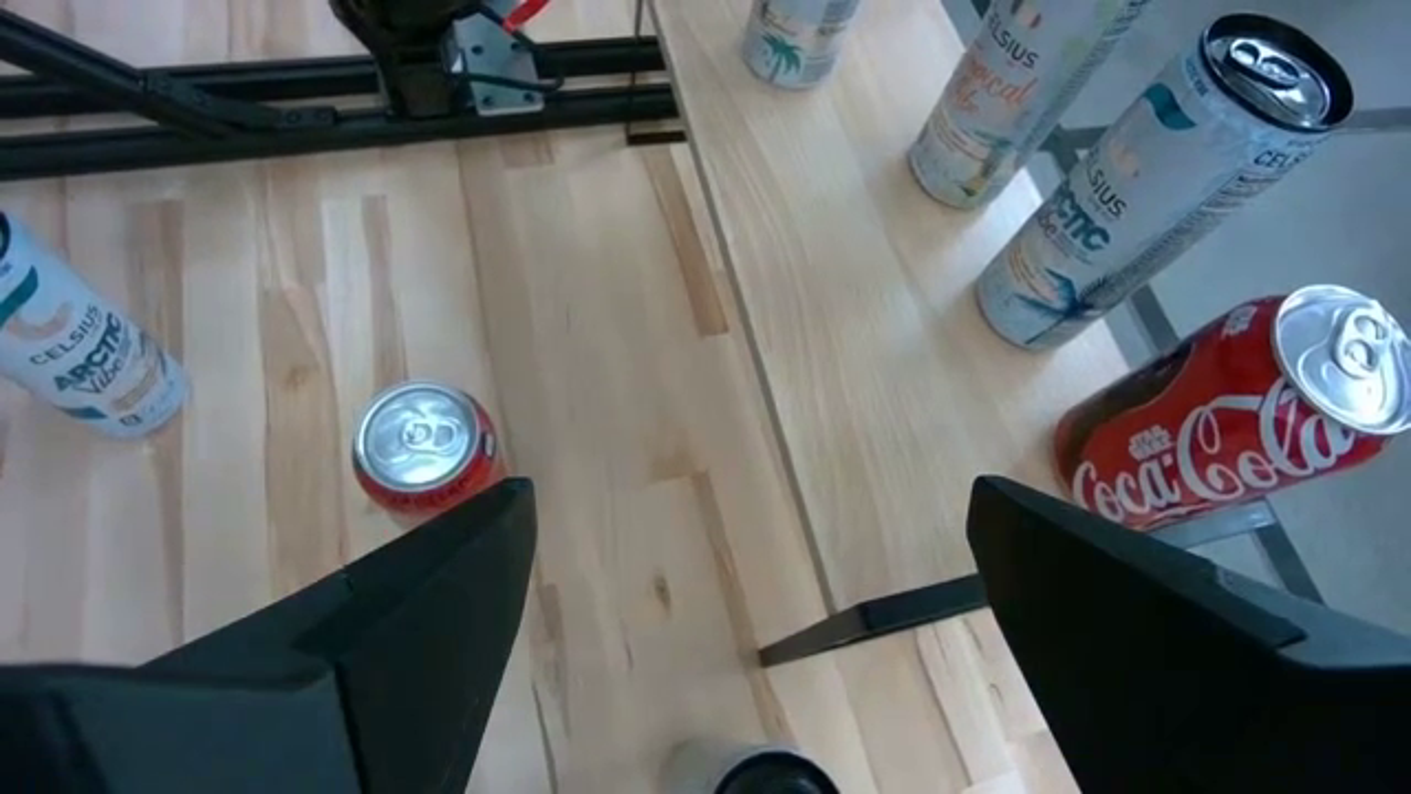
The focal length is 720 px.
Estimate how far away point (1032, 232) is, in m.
0.322
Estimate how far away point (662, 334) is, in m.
0.505
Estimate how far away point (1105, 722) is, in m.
0.078
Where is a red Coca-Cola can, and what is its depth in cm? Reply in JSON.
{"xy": [1271, 404], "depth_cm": 23.4}
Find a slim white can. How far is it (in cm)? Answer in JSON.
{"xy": [790, 47], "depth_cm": 39.7}
